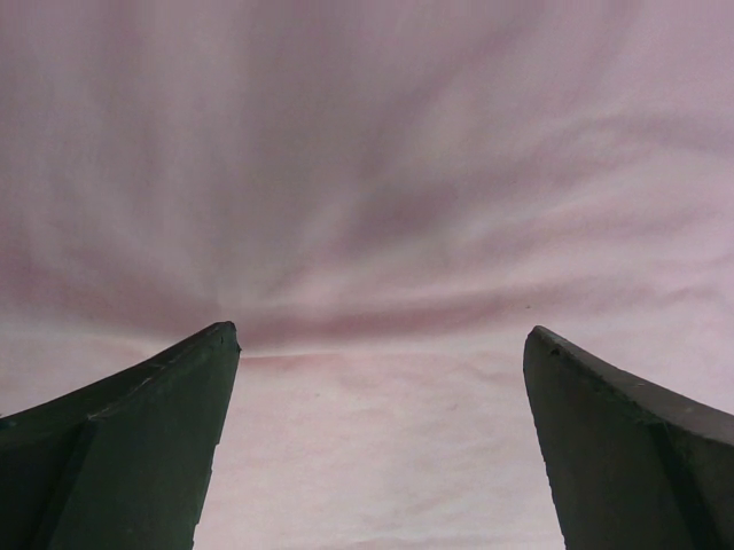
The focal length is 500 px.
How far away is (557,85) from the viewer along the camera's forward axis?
0.151m

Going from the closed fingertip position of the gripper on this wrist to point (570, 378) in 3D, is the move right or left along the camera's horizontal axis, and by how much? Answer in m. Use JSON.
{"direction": "right", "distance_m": 0.044}

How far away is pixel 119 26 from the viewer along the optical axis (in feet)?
0.387

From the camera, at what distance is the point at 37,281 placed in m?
0.145

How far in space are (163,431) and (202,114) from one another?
81 millimetres

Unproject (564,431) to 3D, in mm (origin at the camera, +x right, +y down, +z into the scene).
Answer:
(46, 37, 115)

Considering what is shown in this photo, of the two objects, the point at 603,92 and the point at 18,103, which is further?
the point at 603,92

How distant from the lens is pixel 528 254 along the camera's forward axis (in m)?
0.183

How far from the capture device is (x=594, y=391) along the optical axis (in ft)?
0.323

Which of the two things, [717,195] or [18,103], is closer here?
[18,103]

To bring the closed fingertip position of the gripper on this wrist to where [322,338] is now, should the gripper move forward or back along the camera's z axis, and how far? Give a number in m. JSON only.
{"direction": "forward", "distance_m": 0.031}

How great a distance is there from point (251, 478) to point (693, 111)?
0.220 meters

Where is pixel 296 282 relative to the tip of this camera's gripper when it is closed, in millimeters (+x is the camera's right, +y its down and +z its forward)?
(-26, -17, 16)

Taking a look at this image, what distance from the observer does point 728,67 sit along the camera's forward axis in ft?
0.531

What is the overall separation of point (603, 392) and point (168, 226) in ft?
0.399

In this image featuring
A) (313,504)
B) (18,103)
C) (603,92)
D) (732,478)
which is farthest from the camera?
(313,504)

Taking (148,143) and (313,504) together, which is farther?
(313,504)

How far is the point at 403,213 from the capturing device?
0.530ft

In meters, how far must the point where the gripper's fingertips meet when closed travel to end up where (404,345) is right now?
0.045

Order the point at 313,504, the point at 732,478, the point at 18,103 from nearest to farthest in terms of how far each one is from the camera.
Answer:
the point at 732,478 → the point at 18,103 → the point at 313,504

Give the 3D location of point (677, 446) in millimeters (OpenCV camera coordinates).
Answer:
(45, 25, 71)

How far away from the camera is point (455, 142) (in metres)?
0.153

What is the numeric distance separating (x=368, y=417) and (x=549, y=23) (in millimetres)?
158

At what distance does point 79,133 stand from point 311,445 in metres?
0.144

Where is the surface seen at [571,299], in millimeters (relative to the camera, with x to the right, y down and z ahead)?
(84, 10, 200)

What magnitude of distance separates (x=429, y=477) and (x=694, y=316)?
14.6 centimetres

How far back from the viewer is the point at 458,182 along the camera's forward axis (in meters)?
0.161
